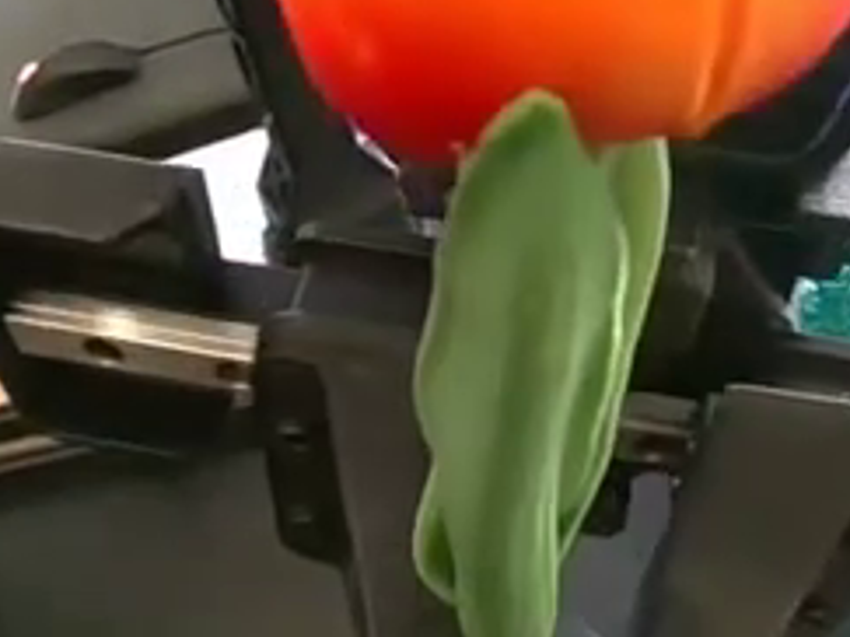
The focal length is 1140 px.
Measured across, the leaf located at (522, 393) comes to 2 cm.
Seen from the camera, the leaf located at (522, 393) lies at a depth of 9 cm.
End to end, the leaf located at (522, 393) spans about 4 cm.
